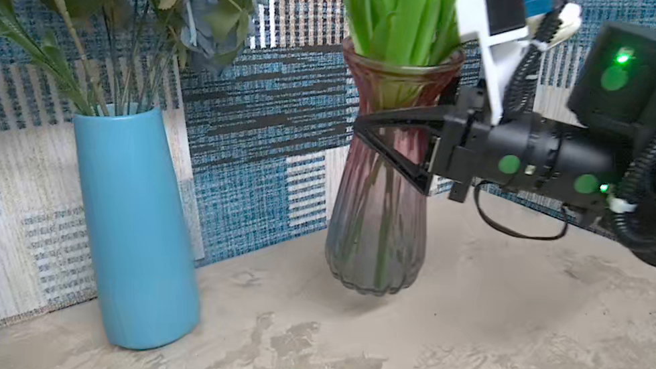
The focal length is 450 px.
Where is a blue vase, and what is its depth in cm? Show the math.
Location: (141, 250)
Edges: (119, 116), (156, 346)
Apparent size = √((156 - 119)² + (346 - 116)²) = 233 px
Real size ≈ 20.9 cm
Distance from the camera = focal length × real size / apparent size = 450 × 20.9 / 233 = 40.4 cm
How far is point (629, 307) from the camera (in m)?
0.525
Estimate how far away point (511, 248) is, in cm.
64.8
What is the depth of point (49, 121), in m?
0.492
